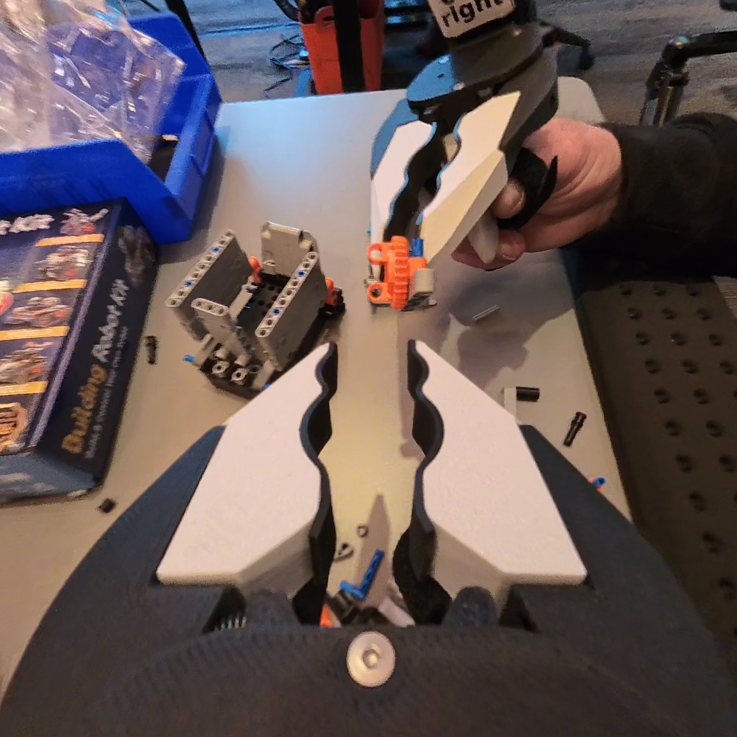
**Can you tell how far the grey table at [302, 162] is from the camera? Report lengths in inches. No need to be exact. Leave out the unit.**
17

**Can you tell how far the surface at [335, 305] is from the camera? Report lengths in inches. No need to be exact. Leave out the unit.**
12

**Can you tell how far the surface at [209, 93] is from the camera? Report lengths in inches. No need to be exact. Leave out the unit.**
17

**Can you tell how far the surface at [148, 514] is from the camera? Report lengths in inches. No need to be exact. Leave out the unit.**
3

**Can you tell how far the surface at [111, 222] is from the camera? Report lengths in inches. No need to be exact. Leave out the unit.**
13

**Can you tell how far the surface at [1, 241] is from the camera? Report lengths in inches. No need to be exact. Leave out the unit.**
12

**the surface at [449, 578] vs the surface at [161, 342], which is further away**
surface at [161, 342]

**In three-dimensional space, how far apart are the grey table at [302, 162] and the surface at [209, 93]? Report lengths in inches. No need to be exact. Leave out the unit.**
5

